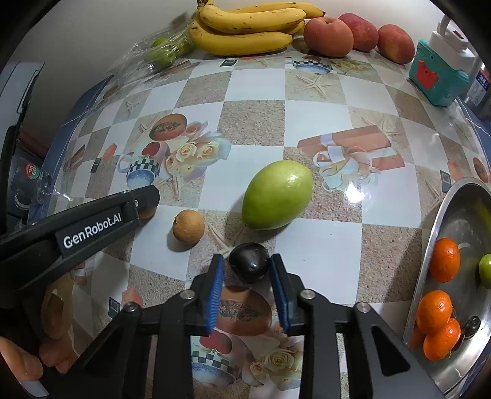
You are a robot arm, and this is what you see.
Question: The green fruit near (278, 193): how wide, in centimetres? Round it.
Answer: about 4 cm

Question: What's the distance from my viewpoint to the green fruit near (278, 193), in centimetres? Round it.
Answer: about 11 cm

